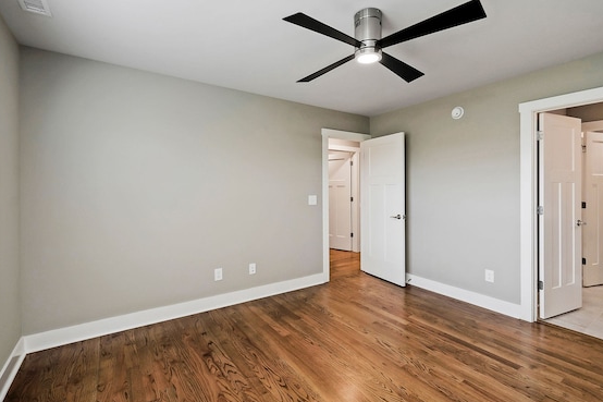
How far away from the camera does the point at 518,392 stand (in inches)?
74.1

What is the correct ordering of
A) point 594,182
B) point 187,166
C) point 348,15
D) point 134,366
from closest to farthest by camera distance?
1. point 348,15
2. point 134,366
3. point 187,166
4. point 594,182

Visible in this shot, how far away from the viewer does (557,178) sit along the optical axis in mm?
2887

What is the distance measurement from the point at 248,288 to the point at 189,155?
1630 mm

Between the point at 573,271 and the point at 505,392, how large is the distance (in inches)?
78.0

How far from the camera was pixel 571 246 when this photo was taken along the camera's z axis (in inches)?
120

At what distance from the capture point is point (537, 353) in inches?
91.2

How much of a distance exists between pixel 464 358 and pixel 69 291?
10.5 feet

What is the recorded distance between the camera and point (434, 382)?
6.50 ft

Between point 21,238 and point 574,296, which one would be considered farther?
point 574,296

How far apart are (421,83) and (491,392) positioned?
2.72 m

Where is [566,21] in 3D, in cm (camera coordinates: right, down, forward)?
(179, -122, 191)

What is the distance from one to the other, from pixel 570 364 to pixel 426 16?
2.67 m

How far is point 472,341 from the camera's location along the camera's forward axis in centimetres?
251

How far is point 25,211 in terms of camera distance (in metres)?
2.30

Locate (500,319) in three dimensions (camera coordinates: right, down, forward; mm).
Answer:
(1959, 1162, 2919)

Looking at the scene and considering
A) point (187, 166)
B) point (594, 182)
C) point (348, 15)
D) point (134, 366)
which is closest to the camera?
point (348, 15)

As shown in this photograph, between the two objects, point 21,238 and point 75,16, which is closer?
point 75,16

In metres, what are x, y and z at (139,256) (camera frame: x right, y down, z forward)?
(-1.52, 0.51, 2.78)

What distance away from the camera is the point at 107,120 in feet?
8.46

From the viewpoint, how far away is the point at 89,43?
2.20 meters

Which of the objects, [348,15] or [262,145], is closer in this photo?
[348,15]

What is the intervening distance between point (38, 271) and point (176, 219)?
109cm
